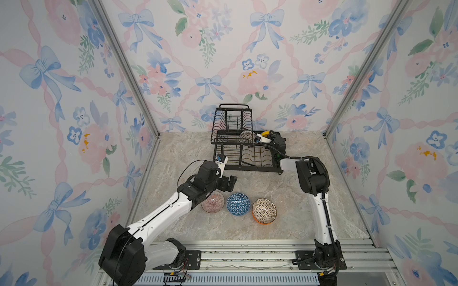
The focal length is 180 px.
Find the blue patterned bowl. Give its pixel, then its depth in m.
(238, 204), 0.905 m
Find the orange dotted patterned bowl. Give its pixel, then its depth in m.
(264, 211), 0.867 m
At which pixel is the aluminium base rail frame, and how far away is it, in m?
(239, 256), 0.765 m
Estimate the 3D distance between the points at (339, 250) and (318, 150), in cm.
63.2
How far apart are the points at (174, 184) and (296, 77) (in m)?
0.89
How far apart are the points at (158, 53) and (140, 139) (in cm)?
49.0
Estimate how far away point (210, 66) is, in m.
0.92
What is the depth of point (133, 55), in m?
0.87
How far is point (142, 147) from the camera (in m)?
1.08
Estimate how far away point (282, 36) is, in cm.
81.9
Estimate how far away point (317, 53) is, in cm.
87.3
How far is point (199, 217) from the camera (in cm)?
87.1
